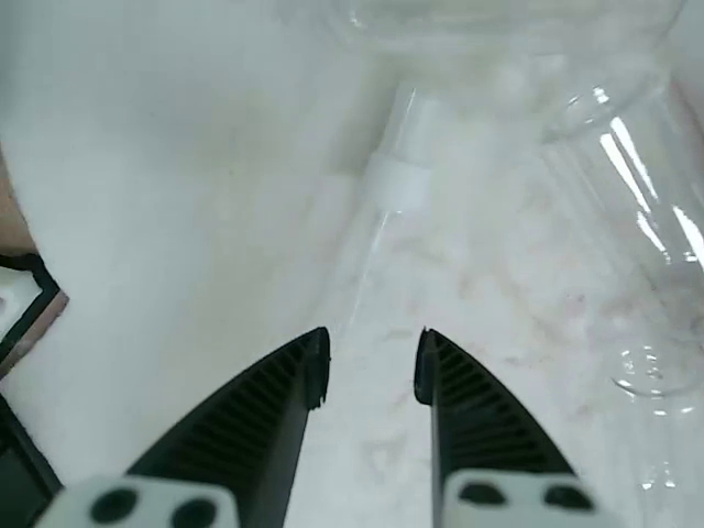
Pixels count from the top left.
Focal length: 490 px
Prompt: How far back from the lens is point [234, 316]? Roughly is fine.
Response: 206 mm

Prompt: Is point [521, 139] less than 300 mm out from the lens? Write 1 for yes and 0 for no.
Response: 1

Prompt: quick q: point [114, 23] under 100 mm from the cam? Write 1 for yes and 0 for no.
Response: 0

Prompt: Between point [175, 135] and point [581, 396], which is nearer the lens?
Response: point [175, 135]

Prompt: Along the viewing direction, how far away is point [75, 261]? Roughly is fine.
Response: 196 mm

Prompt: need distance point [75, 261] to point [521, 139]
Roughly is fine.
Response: 180 mm

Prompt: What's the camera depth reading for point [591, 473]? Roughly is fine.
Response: 240 mm

